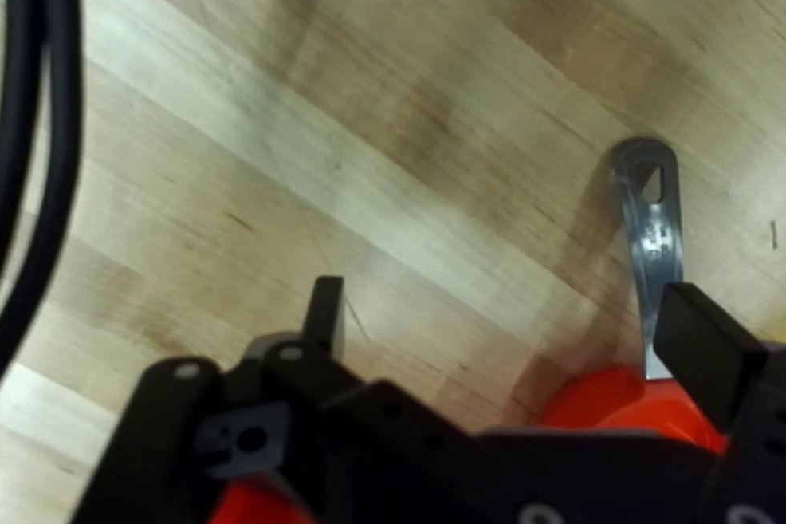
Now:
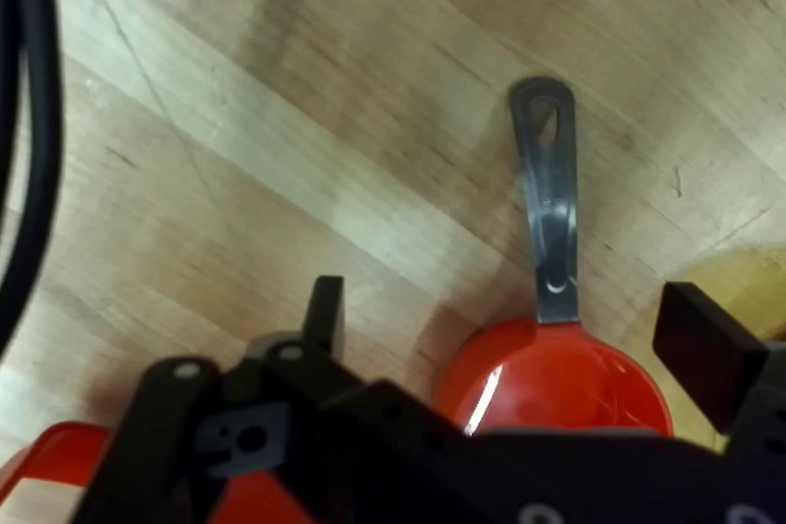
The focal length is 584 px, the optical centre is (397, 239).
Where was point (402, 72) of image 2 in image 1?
[509, 135]
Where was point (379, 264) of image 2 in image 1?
[479, 317]
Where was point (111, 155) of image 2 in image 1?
[229, 220]
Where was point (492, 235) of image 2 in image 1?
[589, 288]
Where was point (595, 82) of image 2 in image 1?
[695, 141]
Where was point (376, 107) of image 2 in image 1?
[483, 169]
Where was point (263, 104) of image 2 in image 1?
[375, 169]
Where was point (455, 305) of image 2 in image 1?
[551, 355]
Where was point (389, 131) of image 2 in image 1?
[494, 191]
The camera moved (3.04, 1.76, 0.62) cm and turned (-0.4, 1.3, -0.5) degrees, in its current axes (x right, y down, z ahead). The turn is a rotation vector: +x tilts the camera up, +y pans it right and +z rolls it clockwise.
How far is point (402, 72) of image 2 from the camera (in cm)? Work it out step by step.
In image 1: (509, 135)
Lens distortion: small
Corrected for the turn = (509, 135) rotated by (0.4, -1.3, 0.5) degrees = (496, 132)
Disparity in x = 496 - 402 = 94 px
Pixels from centre = 496 - 397 = 99 px
Depth = (focal length × move right - pixels from centre × move ahead) / disparity = (584 × 3.04 - 99 × 0.62) / 94 = (1775.36 - 61.38) / 94 = 1713.98 / 94 = 18.2 cm
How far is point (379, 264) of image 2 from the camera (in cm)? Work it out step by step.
In image 1: (479, 317)
Lens distortion: small
Corrected for the turn = (479, 317) rotated by (0.4, -1.3, 0.5) degrees = (465, 313)
Disparity in x = 465 - 379 = 86 px
Pixels from centre = 465 - 397 = 68 px
Depth = (focal length × move right - pixels from centre × move ahead) / disparity = (584 × 3.04 - 68 × 0.62) / 86 = (1775.36 - 42.16) / 86 = 1733.2 / 86 = 20.2 cm
